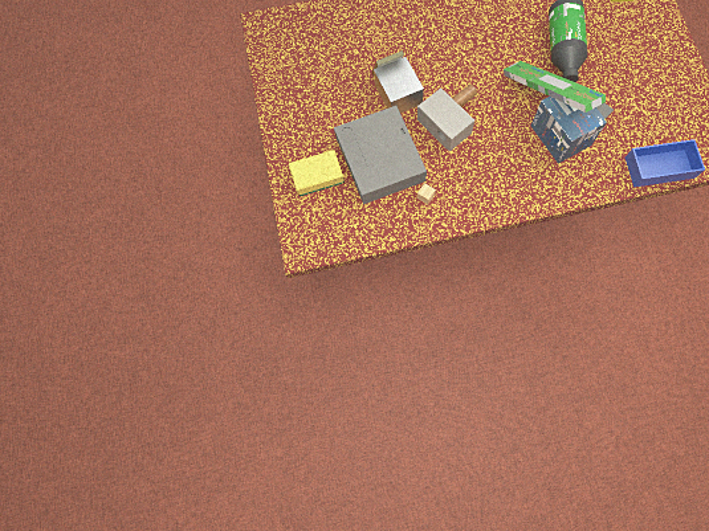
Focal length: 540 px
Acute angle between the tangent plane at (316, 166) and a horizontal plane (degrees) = 0
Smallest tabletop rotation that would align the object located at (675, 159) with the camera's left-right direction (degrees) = 8
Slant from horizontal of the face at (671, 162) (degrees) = 0
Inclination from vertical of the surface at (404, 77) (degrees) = 90
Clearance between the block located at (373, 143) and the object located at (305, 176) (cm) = 1.4
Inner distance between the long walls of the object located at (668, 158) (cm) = 5.8
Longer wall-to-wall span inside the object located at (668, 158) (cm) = 11.6
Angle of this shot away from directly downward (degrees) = 17
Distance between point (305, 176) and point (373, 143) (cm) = 13.9
